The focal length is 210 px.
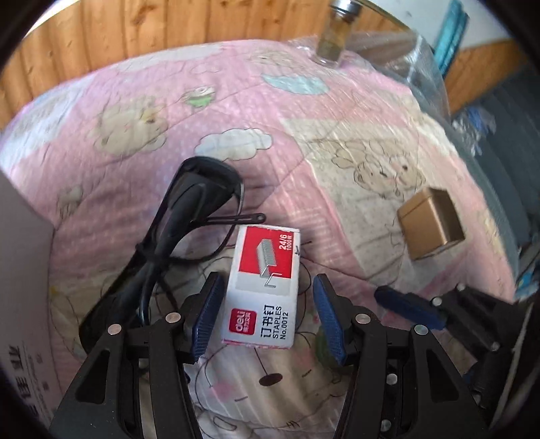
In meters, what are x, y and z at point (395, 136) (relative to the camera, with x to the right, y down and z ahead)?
(0.192, -0.131, 0.249)

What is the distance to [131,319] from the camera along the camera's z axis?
0.095m

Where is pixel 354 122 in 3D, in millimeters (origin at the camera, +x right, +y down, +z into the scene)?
(114, -134, 234)

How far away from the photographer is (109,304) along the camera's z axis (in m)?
0.093

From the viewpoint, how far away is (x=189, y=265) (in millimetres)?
121

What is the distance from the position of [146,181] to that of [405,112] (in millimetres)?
464

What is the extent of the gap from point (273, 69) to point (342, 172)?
235 mm

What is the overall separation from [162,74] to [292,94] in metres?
0.198

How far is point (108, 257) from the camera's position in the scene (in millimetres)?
108

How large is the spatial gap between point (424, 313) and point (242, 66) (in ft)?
1.248

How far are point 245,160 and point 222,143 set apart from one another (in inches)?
1.15

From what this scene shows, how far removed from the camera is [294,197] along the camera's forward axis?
0.515ft

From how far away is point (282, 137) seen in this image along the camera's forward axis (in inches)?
7.38

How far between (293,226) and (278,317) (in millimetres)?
64

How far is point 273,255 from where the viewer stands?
4.72 inches

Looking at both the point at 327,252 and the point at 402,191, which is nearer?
the point at 327,252

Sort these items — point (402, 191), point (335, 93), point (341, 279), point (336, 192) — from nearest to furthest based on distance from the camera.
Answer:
point (341, 279), point (336, 192), point (402, 191), point (335, 93)

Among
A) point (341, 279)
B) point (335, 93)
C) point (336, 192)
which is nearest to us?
point (341, 279)

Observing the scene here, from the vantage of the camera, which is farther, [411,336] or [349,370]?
[349,370]

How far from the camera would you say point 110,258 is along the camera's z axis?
108mm

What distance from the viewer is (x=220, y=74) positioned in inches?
9.35

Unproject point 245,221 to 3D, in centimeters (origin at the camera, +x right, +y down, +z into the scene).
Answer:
(-1.4, -0.2, 13.1)

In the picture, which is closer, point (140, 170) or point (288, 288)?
point (288, 288)
